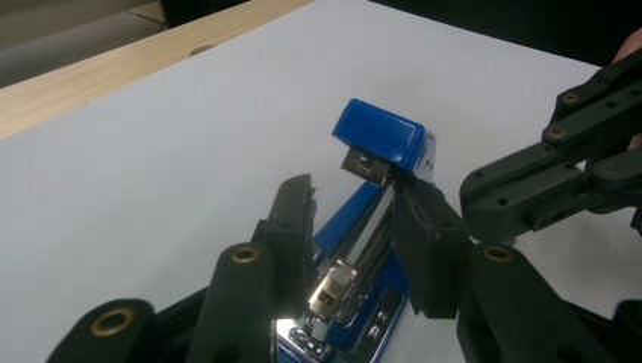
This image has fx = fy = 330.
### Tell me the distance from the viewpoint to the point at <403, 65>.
Close to 0.353 meters.

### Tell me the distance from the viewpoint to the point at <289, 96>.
Close to 0.287 meters.

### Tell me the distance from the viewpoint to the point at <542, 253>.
Close to 0.198 meters.

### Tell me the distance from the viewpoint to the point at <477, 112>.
Close to 0.302 meters.

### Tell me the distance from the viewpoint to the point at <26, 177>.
Close to 0.194 meters.

